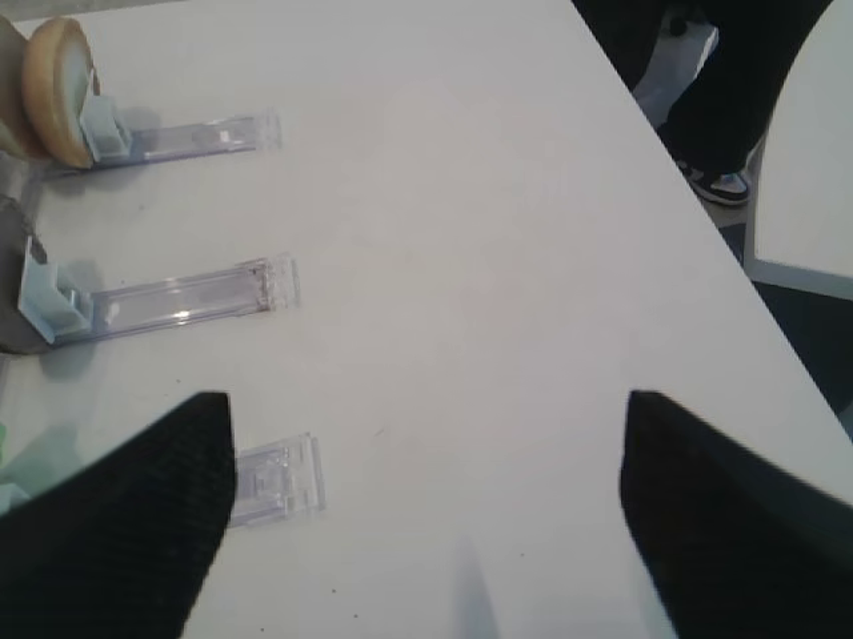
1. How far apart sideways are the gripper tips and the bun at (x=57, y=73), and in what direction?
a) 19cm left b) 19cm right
a)
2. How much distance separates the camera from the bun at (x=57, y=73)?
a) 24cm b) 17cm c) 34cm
c)
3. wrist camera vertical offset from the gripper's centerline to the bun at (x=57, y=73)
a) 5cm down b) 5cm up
b)
